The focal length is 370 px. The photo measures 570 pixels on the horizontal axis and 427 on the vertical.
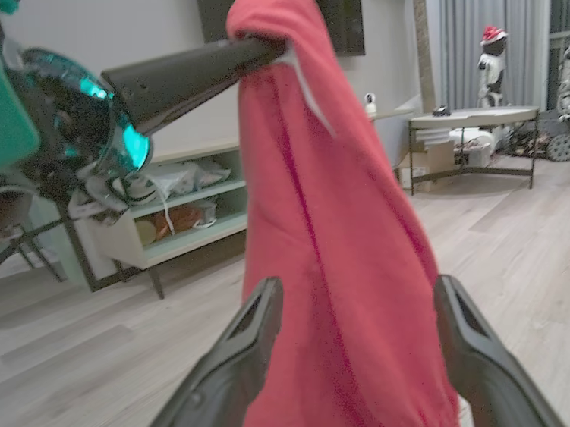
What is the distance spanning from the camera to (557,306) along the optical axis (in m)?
0.964

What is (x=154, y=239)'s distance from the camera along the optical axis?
5.440ft

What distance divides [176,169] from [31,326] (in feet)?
2.476

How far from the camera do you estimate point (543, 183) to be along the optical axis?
212.4cm

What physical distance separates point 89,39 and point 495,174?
2.398 meters

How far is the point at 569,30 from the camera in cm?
300.8

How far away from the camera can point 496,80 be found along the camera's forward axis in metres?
3.005

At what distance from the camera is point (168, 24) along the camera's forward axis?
70.00 inches

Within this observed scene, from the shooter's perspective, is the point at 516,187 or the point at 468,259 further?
the point at 516,187

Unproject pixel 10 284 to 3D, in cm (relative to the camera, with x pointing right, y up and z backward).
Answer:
(-127.7, -33.7, -201.4)

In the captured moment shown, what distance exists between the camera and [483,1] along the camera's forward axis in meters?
3.130

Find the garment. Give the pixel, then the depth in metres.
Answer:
[325, 258], 0.240 metres

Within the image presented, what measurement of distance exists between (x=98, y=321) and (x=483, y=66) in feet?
10.602

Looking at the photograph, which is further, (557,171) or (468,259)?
(557,171)

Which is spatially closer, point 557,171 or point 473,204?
point 473,204

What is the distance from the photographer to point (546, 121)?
2.694 m

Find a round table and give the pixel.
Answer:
[470,117]

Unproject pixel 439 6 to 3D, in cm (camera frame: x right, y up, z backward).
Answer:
(140.8, 190.0, -332.7)

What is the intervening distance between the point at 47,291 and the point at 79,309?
340 millimetres
